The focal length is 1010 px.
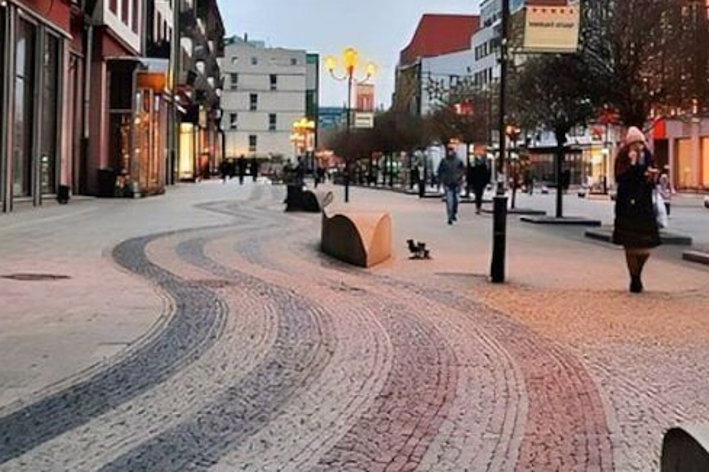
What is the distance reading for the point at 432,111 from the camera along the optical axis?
60.9 m

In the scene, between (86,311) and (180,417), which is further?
(86,311)

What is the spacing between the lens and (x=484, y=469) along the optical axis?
196 inches

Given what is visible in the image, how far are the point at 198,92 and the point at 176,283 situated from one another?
197ft

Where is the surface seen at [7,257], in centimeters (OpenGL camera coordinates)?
(-471, -29, -1413)

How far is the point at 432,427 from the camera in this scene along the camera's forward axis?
5.78 m

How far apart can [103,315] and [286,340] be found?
1.96 m

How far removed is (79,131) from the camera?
33407 millimetres

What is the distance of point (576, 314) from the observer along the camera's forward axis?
10.2 meters

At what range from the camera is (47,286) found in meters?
11.4

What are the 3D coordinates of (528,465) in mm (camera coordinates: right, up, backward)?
(872, -1150, -5046)

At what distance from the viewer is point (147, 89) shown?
40.0 meters

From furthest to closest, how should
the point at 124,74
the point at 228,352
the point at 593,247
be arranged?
the point at 124,74
the point at 593,247
the point at 228,352

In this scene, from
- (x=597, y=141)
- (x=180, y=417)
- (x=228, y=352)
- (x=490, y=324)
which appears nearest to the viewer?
(x=180, y=417)

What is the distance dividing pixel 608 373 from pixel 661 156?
6175cm

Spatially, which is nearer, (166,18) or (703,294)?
(703,294)

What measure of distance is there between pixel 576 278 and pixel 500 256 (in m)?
1.57

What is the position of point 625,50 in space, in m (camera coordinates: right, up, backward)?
(5.79, 3.98, -21.06)

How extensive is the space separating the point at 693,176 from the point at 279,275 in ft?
176

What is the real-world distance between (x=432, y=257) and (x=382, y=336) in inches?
294

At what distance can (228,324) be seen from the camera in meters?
9.31

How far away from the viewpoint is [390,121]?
69.0m

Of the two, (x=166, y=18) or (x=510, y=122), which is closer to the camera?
(x=510, y=122)
